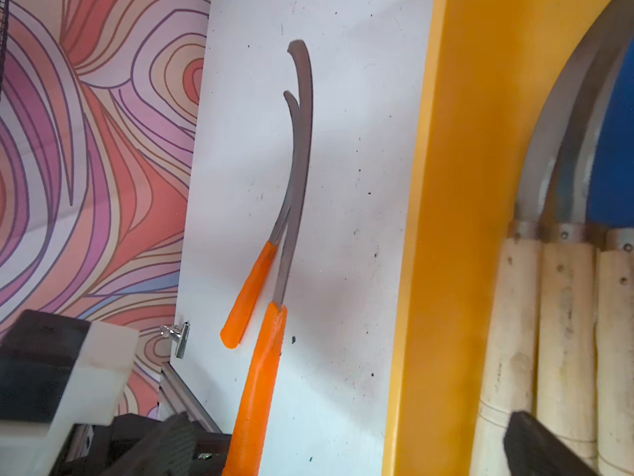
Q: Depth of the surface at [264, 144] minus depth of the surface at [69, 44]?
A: -15.5 centimeters.
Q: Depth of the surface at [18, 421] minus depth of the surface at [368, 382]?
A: -11.3 centimeters.
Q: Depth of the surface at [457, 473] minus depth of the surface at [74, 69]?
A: -43.9 centimeters.
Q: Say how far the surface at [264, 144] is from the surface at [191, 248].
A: 28.2 centimeters.
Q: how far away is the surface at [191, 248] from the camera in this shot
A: 64.0 centimeters.
